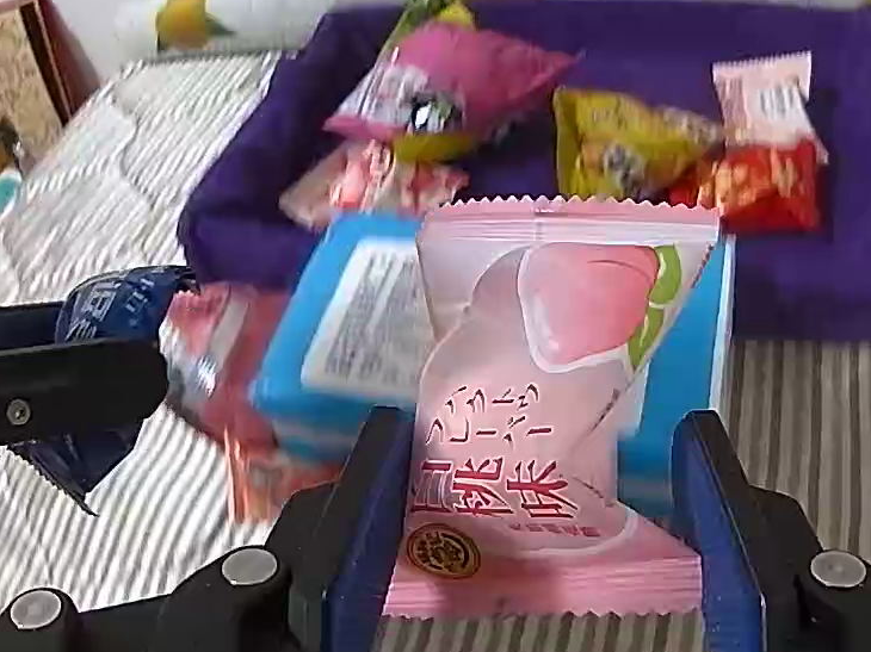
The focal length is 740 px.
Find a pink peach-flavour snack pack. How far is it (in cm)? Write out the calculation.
Pixel: (553, 304)
Edges: (542, 613), (565, 199)
Apparent span = √((565 − 542)² + (613 − 199)²) = 415 px
True span ≈ 6.6 cm
Distance = focal length × true span / apparent span = 740 × 6.6 / 415 = 11.8 cm
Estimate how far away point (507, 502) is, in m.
0.103
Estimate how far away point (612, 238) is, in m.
0.115
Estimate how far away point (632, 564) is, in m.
0.097
